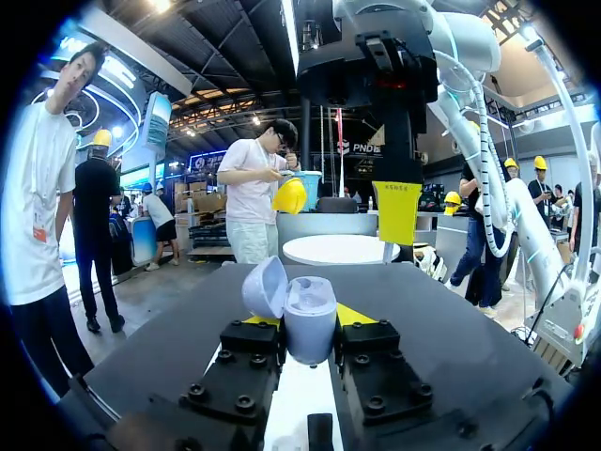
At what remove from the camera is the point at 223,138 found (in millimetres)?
5346

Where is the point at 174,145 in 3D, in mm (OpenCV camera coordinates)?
(-4324, -2711, 4811)

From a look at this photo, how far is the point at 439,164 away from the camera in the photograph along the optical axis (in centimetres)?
415.1

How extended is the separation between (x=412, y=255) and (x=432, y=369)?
0.84 metres

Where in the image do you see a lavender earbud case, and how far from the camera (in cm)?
[310,324], 8.1 cm

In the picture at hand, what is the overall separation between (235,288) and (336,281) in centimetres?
27.0

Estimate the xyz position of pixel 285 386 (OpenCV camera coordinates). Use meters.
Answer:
(-0.027, 0.178, 0.172)

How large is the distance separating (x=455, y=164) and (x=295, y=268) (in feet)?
16.34

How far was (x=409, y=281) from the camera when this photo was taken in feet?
1.59

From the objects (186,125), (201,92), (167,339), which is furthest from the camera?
(186,125)

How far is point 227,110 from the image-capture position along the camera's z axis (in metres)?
4.50

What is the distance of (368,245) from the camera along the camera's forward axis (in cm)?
102.4

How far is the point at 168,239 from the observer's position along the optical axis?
2392 millimetres

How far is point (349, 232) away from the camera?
1.35 metres

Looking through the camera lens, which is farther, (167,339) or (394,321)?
(394,321)

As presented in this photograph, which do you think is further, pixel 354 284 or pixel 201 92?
pixel 201 92

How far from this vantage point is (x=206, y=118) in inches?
173.87

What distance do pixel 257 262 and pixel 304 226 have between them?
16.08 inches
